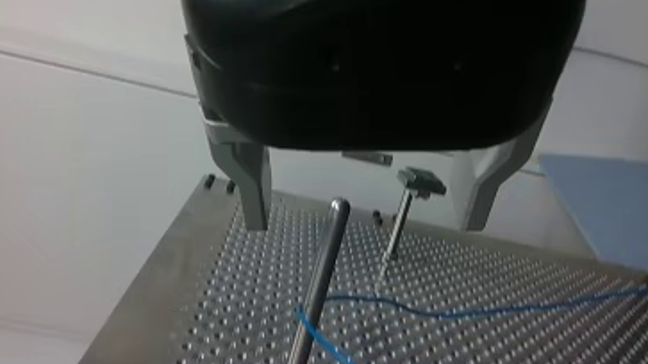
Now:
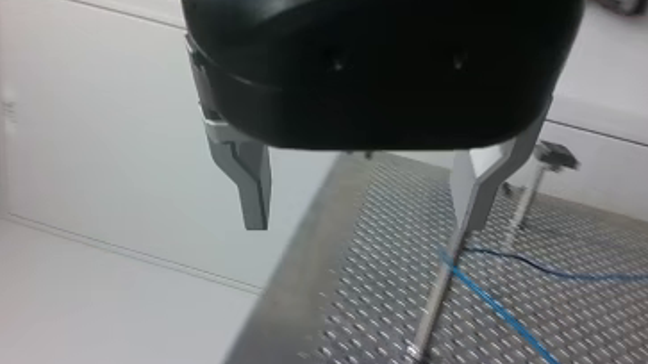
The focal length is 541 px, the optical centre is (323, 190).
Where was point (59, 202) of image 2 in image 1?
out of view
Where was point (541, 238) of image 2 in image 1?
[414, 268]
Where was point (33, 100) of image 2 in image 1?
out of view
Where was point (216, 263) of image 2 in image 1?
[70, 319]
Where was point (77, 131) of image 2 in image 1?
out of view
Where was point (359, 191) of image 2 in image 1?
[217, 231]
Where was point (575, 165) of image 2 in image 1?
[443, 190]
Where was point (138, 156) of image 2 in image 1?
out of view
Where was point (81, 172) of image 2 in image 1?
out of view
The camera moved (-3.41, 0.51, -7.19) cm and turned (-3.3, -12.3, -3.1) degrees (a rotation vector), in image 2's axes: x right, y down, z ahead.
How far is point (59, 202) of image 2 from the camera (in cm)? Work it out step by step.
Same point in image 1: out of view, so can't triangulate
Depth ≈ 155.6 cm
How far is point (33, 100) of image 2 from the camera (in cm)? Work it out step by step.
Same point in image 1: out of view, so can't triangulate
Depth ≈ 145.3 cm
